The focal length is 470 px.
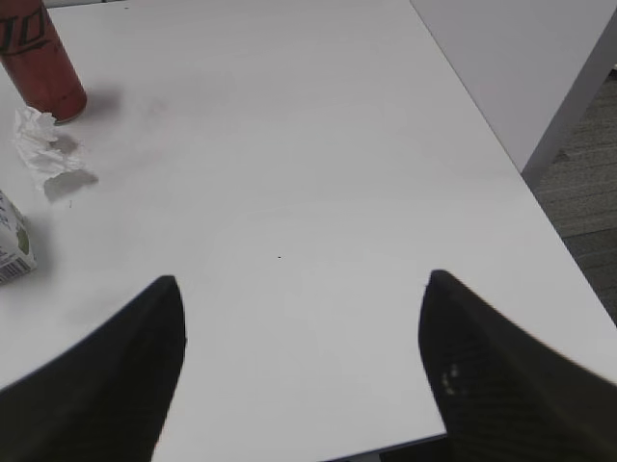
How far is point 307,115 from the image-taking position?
0.470 m

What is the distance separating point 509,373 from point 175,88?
18.85 inches

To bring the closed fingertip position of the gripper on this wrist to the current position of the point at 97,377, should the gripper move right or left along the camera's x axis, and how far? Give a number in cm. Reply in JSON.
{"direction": "left", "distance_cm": 3.2}

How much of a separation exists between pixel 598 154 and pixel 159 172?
1.352 metres

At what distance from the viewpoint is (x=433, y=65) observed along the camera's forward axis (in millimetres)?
508

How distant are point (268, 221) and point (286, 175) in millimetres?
52

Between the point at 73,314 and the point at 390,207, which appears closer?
the point at 73,314

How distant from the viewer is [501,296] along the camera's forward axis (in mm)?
354

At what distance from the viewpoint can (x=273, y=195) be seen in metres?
0.414

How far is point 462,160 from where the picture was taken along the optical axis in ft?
1.417

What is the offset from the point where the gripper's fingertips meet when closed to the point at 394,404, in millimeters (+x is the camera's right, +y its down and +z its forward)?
(56, 100, 190)

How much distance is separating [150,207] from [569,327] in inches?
13.39

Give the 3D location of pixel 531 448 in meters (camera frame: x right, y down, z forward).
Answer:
(0.033, 0.035, 0.071)

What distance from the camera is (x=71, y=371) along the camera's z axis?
77 mm

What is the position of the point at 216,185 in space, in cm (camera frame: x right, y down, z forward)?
(-8.4, -2.5, 42.1)

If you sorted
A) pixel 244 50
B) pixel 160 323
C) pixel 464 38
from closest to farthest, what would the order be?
pixel 160 323 < pixel 464 38 < pixel 244 50

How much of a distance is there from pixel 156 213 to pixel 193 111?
0.413ft

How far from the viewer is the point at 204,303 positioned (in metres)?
0.355

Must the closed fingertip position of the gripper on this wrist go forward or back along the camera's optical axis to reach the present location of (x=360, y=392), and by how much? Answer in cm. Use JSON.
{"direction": "forward", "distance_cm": 19.5}

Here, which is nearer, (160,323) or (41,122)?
(160,323)

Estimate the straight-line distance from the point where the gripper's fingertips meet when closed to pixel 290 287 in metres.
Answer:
0.243

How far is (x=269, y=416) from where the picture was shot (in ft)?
1.012

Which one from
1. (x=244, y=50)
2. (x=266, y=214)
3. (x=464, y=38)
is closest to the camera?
(x=266, y=214)

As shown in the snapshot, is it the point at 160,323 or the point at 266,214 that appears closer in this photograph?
the point at 160,323

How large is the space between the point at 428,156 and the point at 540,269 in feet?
0.446

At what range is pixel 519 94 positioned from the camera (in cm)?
39.7

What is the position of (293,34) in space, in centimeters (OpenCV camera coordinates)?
(-2.0, -20.6, 54.6)
